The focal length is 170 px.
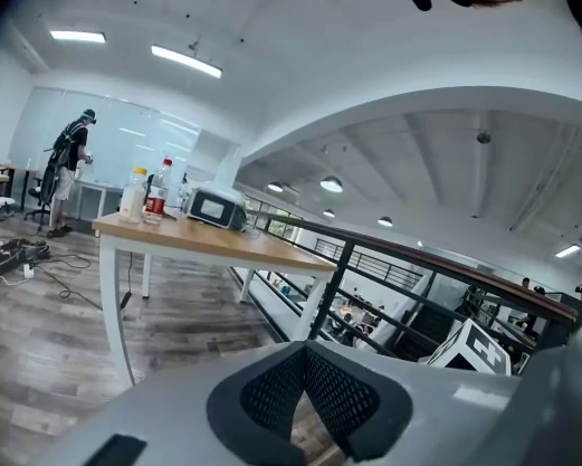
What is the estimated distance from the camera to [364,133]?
3.391 meters

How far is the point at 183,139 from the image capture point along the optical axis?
3090mm

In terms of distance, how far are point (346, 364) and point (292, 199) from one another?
731.7 cm

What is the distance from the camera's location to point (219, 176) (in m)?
4.710

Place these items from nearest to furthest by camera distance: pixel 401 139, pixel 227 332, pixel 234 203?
pixel 234 203
pixel 227 332
pixel 401 139

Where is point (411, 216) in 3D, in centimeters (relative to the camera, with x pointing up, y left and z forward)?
(71.5, -431.7, 525.8)

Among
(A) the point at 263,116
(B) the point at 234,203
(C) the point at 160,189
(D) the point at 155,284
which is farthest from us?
(A) the point at 263,116

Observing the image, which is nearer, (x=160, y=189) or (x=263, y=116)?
(x=160, y=189)

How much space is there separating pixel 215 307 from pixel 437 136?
4433 millimetres

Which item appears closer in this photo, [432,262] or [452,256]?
[432,262]

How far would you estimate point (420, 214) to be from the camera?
5.014 metres

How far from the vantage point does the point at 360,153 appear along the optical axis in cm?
409.0

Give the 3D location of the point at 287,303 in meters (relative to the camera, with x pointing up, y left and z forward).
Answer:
(-0.668, 0.039, 1.514)

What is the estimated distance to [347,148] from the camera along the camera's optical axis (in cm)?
412.4

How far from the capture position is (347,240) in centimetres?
114.3

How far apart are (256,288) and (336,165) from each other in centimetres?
480.1

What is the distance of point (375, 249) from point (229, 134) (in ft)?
12.830

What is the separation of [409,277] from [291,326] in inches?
231.66

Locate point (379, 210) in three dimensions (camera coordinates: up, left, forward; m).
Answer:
(0.959, -3.477, 6.204)

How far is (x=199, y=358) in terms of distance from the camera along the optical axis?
79.0 centimetres

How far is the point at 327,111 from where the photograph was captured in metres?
1.662

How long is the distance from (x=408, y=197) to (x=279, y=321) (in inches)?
235.68

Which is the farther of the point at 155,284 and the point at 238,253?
the point at 155,284
